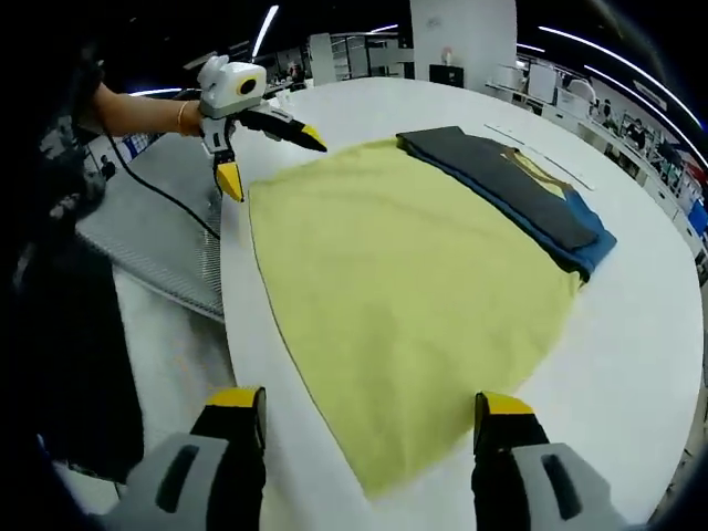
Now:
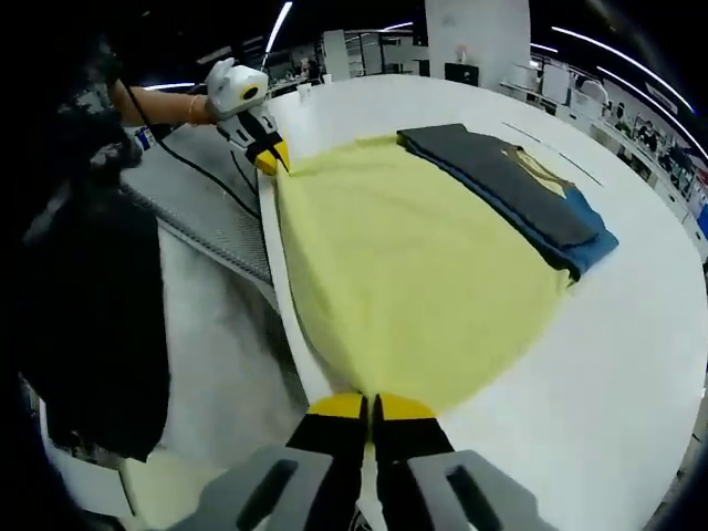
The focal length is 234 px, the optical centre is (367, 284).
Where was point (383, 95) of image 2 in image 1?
[367, 99]
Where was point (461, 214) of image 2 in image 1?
[434, 243]
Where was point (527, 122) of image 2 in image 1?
[518, 124]
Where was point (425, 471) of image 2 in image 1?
on the gripper
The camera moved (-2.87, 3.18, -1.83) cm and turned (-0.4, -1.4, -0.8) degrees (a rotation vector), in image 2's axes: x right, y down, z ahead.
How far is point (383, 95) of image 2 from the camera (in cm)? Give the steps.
In image 1: (367, 99)
Lens distortion: too large to triangulate
Depth ≈ 58.9 cm
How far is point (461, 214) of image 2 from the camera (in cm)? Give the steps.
In image 1: (434, 243)
Lens distortion: too large to triangulate
Depth ≈ 19.4 cm
